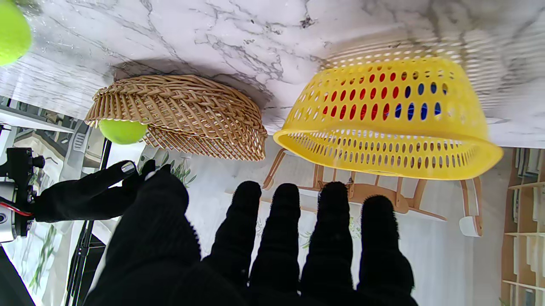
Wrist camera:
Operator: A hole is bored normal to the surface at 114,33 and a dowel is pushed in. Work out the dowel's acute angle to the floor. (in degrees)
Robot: 90 degrees
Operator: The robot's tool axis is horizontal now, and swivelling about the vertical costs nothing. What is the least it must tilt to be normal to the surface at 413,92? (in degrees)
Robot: 19 degrees
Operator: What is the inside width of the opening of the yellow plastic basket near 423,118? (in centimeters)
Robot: 17 cm
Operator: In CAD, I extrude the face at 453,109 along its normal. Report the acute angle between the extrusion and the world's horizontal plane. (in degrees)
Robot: 19 degrees
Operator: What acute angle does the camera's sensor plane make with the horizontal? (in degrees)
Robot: 80 degrees
